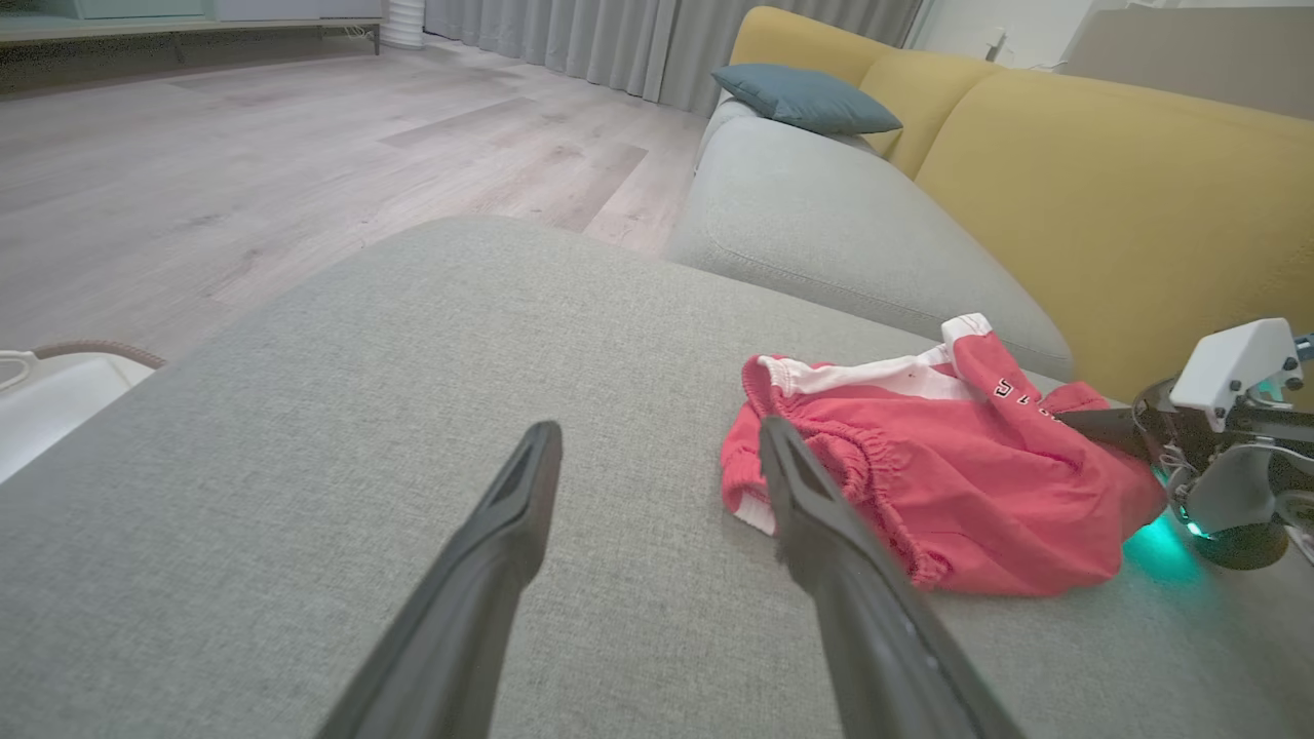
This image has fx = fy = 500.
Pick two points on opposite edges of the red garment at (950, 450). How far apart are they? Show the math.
Physical size ~ 22.3 cm
Edge pixels: (742, 377), (1150, 521)
Size in the image = sqrt((1150 - 742)**2 + (521 - 377)**2) = 433 px
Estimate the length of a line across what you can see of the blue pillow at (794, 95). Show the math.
Physical size ~ 65.1 cm
Edge pixels: (714, 72), (901, 126)
Size in the image = sqrt((901 - 714)**2 + (126 - 72)**2) = 195 px
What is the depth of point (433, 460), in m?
0.219
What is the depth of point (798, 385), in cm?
26.4
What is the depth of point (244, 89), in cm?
162.7
